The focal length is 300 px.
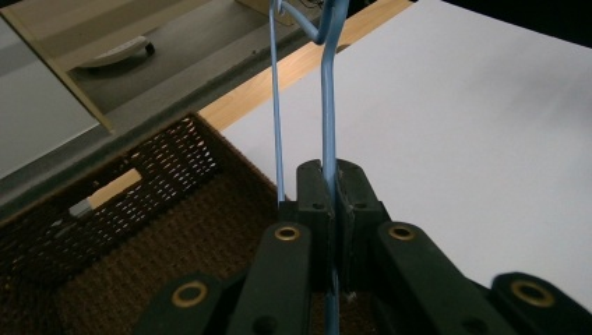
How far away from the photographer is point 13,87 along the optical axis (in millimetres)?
1068

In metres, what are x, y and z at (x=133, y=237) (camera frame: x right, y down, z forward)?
(-0.214, 0.092, 0.397)

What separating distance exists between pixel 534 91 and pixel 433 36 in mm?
205

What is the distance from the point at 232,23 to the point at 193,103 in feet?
2.257

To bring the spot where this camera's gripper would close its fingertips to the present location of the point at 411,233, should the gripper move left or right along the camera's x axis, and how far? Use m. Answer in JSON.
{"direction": "right", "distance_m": 0.017}

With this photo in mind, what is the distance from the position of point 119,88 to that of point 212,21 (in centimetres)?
70.6

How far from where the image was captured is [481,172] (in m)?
0.407

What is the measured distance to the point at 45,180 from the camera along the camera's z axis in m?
1.264

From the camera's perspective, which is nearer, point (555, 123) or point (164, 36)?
point (555, 123)

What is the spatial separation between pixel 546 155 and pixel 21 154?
5.387 ft

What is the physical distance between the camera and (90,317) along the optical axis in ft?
1.131

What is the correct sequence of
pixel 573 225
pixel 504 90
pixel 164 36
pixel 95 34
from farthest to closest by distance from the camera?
pixel 164 36, pixel 95 34, pixel 504 90, pixel 573 225

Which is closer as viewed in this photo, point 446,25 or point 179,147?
point 179,147

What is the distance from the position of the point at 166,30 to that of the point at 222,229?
189.3 centimetres

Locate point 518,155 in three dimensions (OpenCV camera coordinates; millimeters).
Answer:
(307, -17, 415)

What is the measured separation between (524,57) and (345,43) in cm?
32.0

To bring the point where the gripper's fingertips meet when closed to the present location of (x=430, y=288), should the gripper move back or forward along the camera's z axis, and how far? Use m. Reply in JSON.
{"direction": "back", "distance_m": 0.060}

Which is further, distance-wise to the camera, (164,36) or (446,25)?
(164,36)

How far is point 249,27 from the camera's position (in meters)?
1.792

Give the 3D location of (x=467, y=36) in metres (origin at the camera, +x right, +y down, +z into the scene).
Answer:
(0.328, -0.251, 0.578)

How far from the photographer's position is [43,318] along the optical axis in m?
0.323

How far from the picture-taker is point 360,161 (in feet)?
1.438

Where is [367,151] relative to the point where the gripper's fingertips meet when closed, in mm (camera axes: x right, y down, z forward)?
(96, -31, 333)

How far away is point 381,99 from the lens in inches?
19.90

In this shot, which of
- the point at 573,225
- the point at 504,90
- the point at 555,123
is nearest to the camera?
the point at 573,225

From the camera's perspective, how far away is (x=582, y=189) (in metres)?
0.378

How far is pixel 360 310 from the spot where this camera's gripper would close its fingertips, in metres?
0.251
